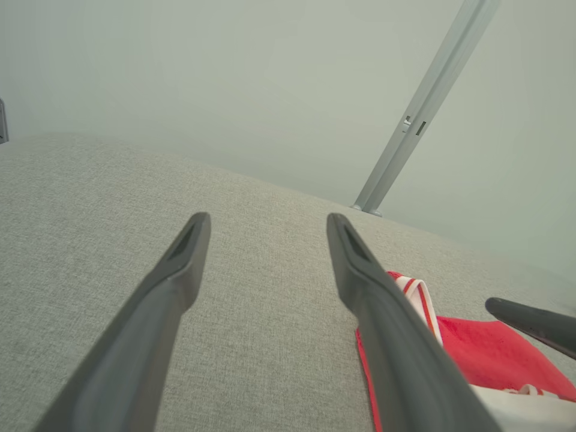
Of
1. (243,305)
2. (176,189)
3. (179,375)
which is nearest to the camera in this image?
(179,375)

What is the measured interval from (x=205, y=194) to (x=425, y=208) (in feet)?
2.262

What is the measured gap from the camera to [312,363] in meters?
0.227

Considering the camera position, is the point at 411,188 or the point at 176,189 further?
the point at 411,188

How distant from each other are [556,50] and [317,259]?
75.7 cm

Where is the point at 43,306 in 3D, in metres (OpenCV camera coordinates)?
(-0.169, 0.063, 0.185)

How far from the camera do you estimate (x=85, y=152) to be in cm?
35.9

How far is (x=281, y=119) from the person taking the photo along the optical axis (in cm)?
70.2

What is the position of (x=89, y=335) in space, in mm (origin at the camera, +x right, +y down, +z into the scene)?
(-132, 80, 183)

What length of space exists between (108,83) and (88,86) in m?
0.053

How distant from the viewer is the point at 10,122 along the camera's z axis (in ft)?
2.207

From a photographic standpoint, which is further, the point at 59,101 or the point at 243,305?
the point at 59,101

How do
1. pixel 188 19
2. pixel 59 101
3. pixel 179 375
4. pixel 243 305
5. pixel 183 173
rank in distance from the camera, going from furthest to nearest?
1. pixel 59 101
2. pixel 188 19
3. pixel 183 173
4. pixel 243 305
5. pixel 179 375

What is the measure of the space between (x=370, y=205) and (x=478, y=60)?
1.334ft

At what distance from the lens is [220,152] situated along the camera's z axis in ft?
2.417

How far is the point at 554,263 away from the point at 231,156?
1040mm

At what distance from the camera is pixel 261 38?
23.97 inches

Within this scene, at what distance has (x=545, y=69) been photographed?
0.669m

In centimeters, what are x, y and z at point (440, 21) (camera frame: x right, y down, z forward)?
(31.4, -40.0, 60.8)

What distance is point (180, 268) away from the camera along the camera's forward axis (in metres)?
0.077

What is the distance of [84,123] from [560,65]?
112.5cm

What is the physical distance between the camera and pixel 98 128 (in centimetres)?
68.8

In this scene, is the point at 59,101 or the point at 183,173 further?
the point at 59,101
